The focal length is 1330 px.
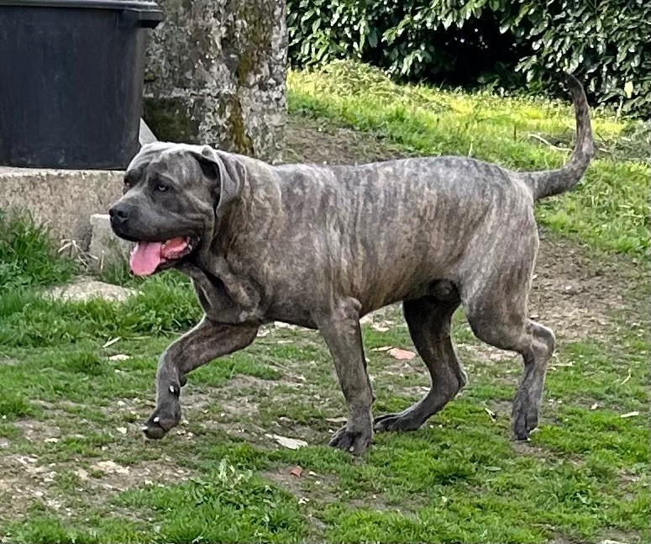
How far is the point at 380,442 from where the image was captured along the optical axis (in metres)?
5.79

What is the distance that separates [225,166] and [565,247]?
5131 mm

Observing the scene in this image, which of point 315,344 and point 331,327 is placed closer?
point 331,327

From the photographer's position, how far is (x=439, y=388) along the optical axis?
20.0 ft

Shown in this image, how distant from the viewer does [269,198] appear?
538 cm

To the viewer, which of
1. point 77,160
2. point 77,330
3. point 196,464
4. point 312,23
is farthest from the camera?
point 312,23

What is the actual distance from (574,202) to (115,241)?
4240 mm

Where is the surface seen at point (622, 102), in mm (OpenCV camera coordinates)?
(3346, -1909, 14969)

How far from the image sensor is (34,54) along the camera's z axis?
8125 millimetres

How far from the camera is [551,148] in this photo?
12.3 meters

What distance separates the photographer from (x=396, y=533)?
185 inches

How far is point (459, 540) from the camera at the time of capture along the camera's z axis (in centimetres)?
470

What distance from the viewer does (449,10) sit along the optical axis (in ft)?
50.9

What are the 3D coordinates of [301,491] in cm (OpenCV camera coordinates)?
(-9, 84, 509)

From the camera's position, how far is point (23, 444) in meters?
5.25

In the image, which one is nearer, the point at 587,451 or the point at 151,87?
the point at 587,451

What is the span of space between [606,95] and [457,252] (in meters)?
9.92

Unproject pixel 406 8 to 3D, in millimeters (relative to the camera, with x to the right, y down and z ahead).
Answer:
(982, -3203, 16203)

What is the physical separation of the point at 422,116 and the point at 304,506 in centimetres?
840

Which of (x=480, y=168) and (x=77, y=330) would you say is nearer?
(x=480, y=168)

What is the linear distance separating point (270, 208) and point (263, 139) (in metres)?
4.36

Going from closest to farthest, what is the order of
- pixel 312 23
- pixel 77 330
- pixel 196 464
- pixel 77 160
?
pixel 196 464
pixel 77 330
pixel 77 160
pixel 312 23

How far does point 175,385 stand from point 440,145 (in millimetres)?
6618
